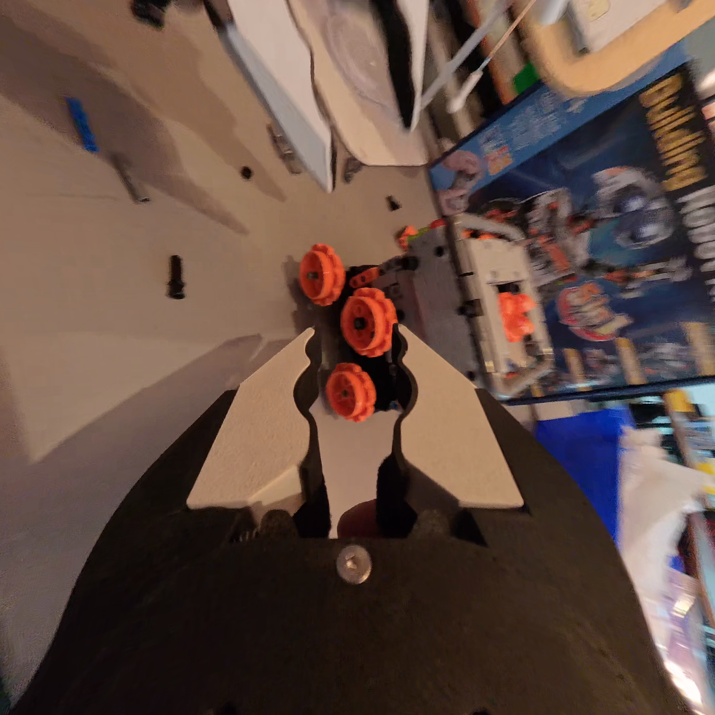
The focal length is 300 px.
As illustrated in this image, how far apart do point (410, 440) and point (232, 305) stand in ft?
0.485

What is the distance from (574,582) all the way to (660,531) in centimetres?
31.5

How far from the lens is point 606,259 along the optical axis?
286 mm

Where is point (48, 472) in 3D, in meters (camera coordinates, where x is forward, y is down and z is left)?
(0.118, 0.045, 0.121)

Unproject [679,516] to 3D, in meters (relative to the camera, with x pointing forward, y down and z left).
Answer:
(0.256, 0.136, -0.275)

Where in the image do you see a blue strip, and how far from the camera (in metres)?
(82,123), 0.147 metres

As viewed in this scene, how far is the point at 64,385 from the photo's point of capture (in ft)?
0.414

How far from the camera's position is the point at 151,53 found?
18.3 cm

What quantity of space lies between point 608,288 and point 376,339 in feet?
0.878

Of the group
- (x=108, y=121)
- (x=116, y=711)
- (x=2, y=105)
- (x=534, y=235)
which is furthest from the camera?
(x=534, y=235)

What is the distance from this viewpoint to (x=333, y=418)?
0.211 m

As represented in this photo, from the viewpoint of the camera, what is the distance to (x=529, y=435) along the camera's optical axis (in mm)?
78

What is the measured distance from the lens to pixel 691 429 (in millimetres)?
3155

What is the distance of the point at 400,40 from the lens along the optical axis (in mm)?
123

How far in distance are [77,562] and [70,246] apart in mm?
134

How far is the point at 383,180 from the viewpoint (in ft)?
1.052

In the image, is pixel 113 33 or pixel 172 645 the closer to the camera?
pixel 172 645

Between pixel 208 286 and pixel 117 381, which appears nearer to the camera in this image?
pixel 117 381
